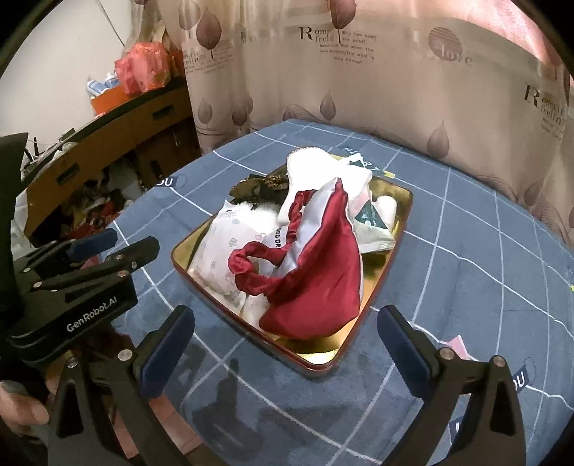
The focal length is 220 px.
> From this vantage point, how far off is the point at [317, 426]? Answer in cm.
about 12.2 cm
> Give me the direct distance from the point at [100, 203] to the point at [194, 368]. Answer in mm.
about 958 mm
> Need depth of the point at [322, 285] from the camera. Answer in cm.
about 12.9 cm
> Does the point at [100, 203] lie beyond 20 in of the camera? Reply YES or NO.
YES
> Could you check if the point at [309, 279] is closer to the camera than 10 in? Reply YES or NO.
YES
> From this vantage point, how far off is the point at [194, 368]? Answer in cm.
about 15.9 cm
